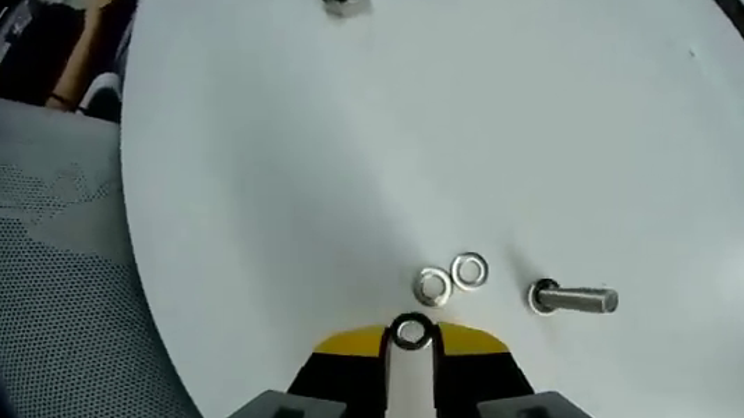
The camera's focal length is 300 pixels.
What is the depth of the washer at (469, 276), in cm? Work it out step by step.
True size ≈ 1.9 cm
Edge pixels: (469, 252), (469, 290)
Apparent size = 290 − 252 = 38 px
Depth = focal length × true size ÷ apparent size = 300 × 1.9 ÷ 38 = 15.0 cm
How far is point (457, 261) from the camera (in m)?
0.14
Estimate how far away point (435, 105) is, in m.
0.16
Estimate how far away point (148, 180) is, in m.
0.15
